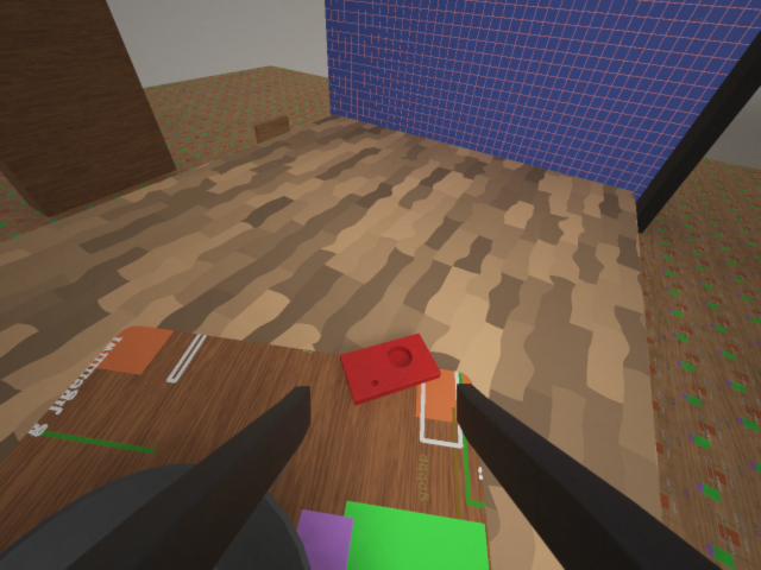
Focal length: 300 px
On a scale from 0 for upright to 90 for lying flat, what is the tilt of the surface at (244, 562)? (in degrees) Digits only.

64

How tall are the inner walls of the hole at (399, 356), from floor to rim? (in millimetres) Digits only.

7

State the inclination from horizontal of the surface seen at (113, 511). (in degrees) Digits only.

34

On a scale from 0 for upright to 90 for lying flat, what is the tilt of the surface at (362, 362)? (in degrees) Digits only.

90

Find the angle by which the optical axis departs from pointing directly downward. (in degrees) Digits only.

45

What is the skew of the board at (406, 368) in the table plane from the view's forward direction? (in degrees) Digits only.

66

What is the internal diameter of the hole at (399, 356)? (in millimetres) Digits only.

21

